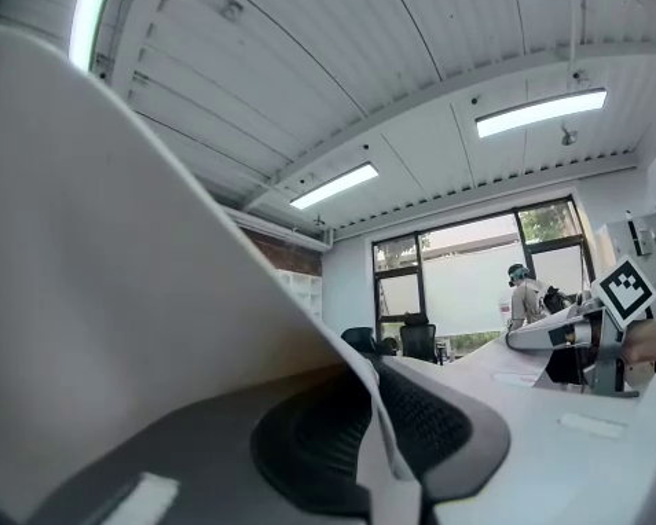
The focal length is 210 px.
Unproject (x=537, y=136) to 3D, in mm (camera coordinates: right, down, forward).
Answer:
(2172, -1397, 1312)

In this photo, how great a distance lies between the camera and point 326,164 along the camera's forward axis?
2.310m

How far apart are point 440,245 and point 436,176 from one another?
121.7 cm

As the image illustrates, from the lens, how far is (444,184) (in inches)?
97.77

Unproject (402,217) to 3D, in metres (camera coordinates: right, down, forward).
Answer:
(1.208, -0.748, 3.214)

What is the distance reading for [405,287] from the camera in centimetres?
341.1

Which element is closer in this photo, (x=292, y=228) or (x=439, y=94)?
(x=439, y=94)

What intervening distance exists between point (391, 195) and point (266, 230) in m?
2.023

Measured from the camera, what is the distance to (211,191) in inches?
113.23

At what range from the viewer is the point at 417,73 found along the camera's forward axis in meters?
1.143

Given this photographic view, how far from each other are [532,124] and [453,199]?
5.000ft

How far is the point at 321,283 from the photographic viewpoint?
403.2 centimetres

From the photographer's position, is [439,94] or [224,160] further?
[224,160]

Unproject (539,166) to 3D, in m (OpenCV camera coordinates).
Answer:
(2.716, -1.297, 1.700)

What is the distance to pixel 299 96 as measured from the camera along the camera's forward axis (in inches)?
58.22

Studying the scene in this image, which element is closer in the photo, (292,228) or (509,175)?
(509,175)

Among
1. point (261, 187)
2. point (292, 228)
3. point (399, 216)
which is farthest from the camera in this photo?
point (292, 228)

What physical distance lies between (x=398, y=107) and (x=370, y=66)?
0.399 metres

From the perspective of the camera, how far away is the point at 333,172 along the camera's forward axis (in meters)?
2.453

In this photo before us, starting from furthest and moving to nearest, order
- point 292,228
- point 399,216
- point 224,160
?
point 292,228
point 399,216
point 224,160

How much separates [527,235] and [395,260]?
221.0 centimetres

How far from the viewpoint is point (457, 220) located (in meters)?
2.881

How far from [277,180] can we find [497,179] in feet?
9.728
